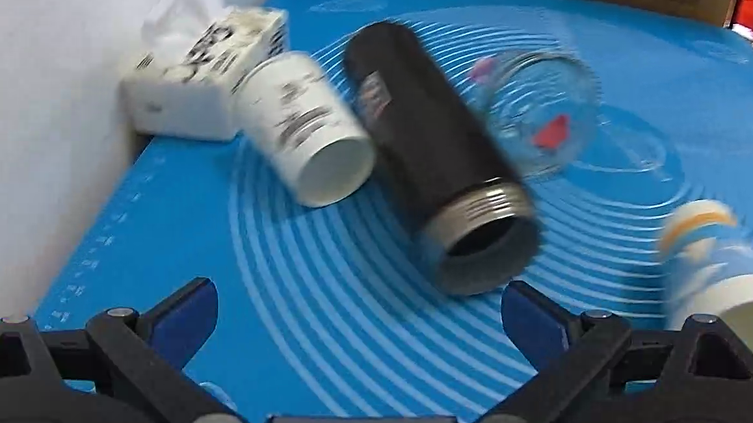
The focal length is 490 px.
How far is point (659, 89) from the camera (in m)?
0.398
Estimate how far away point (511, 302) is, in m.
0.132
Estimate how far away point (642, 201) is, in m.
0.285
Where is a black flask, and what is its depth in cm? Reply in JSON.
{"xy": [443, 162], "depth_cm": 22.5}
